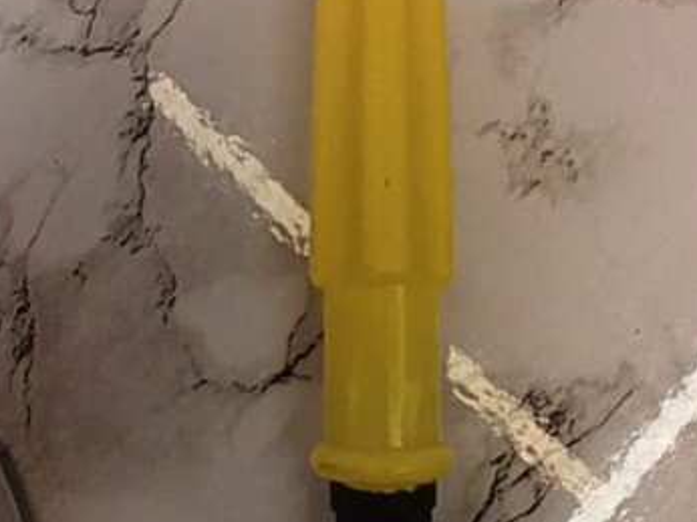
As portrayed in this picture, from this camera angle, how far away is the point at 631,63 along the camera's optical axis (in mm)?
103

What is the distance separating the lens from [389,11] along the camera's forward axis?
3.49 inches

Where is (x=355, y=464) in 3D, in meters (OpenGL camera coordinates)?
(0.001, -0.025, -0.081)

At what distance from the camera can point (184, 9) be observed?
0.358 ft

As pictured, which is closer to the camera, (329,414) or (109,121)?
(329,414)

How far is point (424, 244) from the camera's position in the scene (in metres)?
0.09

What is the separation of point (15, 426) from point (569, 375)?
0.293ft

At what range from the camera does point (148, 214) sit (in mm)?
105

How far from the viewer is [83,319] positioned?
0.339 ft

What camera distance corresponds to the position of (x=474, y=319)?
100mm

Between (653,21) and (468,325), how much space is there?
6.2 centimetres

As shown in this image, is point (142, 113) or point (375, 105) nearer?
point (375, 105)

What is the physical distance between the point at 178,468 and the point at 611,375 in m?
0.07

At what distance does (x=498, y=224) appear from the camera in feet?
0.33

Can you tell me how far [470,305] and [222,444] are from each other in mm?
43

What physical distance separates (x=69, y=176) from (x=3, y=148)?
15 millimetres

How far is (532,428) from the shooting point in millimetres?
97

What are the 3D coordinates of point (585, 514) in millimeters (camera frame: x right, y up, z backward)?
(36, -39, -95)

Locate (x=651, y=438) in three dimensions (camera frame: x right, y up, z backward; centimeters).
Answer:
(4.7, -2.7, -9.5)

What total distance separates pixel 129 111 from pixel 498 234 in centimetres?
6.3
